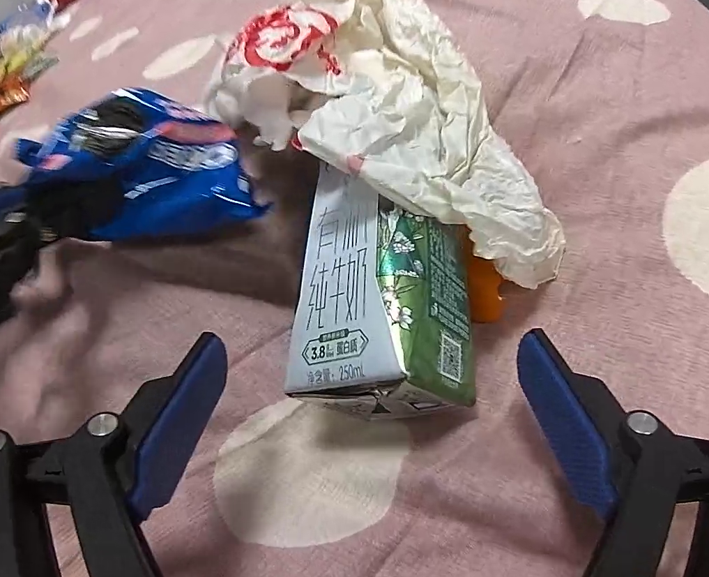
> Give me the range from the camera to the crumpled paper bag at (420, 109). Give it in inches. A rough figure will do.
Roughly 6 inches
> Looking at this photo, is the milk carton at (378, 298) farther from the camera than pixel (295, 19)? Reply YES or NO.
NO
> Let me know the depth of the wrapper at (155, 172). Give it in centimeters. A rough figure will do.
Roughly 15 centimeters
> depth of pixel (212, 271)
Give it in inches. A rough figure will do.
Roughly 7 inches
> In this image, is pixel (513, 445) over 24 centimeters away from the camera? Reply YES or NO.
NO
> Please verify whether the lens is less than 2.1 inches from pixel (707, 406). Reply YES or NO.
NO
